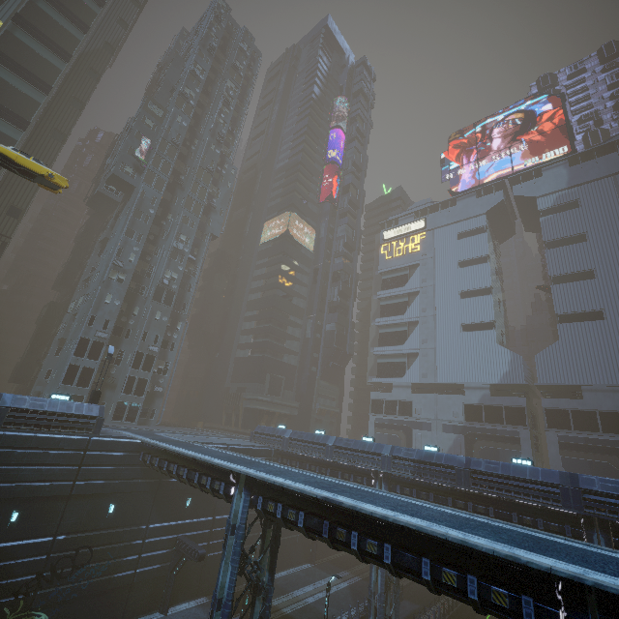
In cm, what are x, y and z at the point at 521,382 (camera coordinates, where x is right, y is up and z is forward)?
(2973, -1023, 4334)

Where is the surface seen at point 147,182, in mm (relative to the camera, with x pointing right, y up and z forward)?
(-22148, 17388, 42312)

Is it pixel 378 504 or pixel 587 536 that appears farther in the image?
pixel 587 536

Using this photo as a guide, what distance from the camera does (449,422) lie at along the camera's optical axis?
47.4 meters

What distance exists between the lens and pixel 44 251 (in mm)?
75250

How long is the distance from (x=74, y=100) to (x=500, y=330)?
71524 millimetres

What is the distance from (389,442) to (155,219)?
166 feet

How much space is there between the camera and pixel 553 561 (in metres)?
8.26

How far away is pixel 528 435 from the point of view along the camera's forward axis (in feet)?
134

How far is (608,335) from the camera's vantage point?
39.2 meters

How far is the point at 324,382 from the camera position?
2411 inches

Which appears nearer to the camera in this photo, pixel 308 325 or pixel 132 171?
pixel 132 171

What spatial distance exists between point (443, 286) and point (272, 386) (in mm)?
35539

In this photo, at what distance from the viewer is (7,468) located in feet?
61.4

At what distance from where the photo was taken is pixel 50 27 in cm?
3853

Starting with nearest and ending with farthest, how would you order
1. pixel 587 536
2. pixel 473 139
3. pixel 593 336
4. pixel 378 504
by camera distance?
1. pixel 378 504
2. pixel 587 536
3. pixel 593 336
4. pixel 473 139

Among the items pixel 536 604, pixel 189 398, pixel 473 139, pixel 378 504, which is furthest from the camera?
pixel 473 139

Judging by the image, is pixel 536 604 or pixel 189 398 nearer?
pixel 536 604

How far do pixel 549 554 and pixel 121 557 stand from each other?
27.1 m

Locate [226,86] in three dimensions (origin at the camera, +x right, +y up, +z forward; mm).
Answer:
(-14871, 40090, 55656)

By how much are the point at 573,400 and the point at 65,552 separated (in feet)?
174

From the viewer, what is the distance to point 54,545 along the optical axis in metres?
19.9

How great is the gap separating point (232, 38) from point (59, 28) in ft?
106
